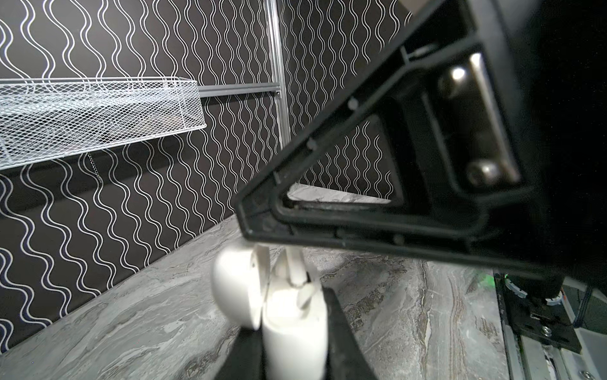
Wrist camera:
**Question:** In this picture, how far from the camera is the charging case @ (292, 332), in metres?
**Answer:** The charging case @ (292, 332) sits about 0.063 metres away.

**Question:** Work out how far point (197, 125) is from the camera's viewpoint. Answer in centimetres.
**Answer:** It's roughly 52.4 centimetres from the lens.

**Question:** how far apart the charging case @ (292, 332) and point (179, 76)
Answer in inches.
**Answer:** It comes to 28.9 inches.

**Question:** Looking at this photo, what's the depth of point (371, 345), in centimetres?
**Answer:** Estimated at 35.5 centimetres.

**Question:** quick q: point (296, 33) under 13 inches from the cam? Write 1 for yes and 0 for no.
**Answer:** 0

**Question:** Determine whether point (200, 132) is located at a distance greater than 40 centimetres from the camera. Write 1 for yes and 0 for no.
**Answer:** 1

